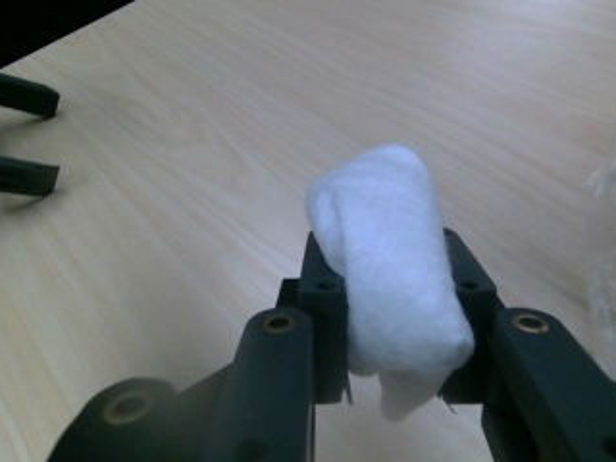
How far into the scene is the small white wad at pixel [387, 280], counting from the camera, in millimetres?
80 mm.
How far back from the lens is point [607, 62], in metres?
0.274 m.
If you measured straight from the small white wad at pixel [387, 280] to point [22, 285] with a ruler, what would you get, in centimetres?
25.2 cm.
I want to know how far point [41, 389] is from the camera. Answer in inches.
8.5 in.
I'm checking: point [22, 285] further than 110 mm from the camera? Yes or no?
Yes.
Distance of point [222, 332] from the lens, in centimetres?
21.4 cm.
